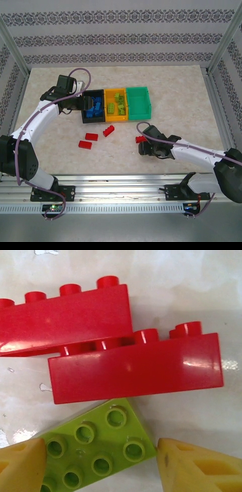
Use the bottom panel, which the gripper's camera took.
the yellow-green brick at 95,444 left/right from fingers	Left 0.3 cm
